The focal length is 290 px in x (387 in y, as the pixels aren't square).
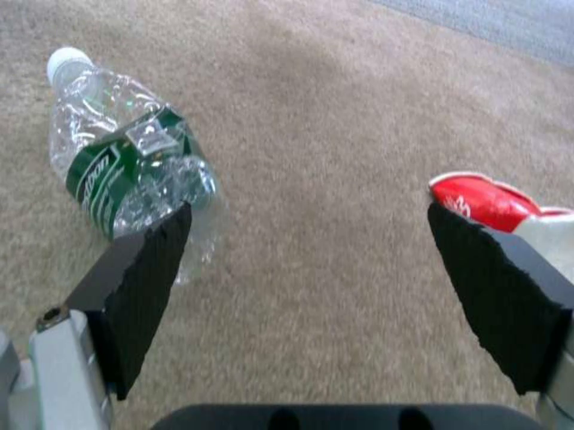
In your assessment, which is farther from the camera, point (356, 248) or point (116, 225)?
point (356, 248)

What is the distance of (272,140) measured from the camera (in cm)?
29.2

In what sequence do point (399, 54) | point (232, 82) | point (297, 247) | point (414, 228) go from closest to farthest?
point (297, 247)
point (414, 228)
point (232, 82)
point (399, 54)

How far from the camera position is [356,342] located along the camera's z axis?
0.196 metres

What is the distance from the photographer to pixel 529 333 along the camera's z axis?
0.245 feet

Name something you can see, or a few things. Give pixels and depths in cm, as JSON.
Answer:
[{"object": "crushed bottle", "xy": [125, 161], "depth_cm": 16.8}, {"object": "red-white carton", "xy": [487, 199], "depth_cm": 24.2}]

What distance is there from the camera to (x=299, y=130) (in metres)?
0.311

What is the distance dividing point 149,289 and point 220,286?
4.24 inches

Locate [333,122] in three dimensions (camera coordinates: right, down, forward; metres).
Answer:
(0.054, -0.079, 0.337)

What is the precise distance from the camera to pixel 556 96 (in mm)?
586

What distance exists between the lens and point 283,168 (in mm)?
272

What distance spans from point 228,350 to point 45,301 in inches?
4.12

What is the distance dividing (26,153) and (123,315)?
0.211m

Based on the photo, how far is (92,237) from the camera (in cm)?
19.2

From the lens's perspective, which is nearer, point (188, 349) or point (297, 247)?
point (188, 349)

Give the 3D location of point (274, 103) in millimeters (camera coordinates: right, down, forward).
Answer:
(-14, -93, 328)

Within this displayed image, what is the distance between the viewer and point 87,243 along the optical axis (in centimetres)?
18.8

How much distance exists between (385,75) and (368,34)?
0.371 feet
